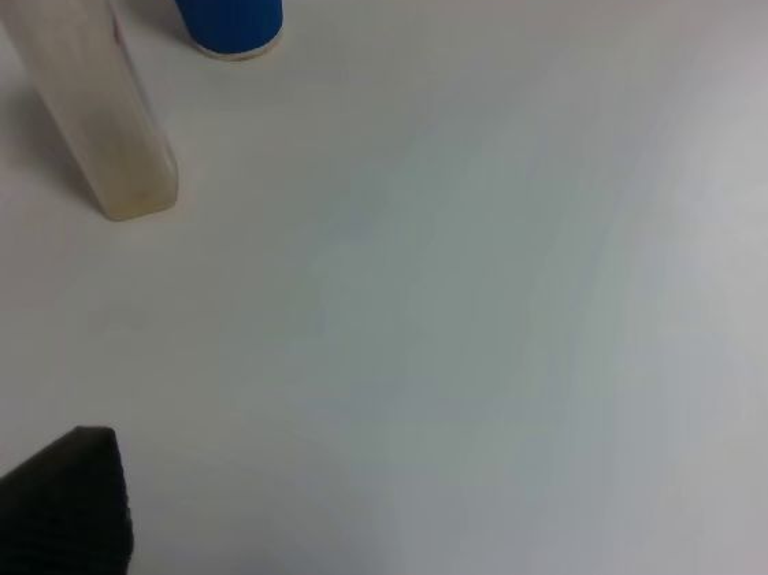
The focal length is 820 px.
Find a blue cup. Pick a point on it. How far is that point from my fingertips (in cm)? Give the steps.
Where the fingertips would meet: at (467, 505), depth ≈ 12.0 cm
Blue cup: at (221, 0), depth ≈ 45.7 cm
Ahead = object depth - fingertip depth = 45.7 - 12.0 = 33.7 cm
Right of the fingertips ≈ -12.2 cm
Down from the fingertips ≈ -19.2 cm
Total distance = sqrt(ahead^2 + right^2 + down^2) = sqrt(33.7^2 + (-12.2)^2 + (-19.2)^2) = 40.7 cm
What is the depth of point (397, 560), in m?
0.327
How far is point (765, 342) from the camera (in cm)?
38.9
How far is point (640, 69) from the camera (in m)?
0.507
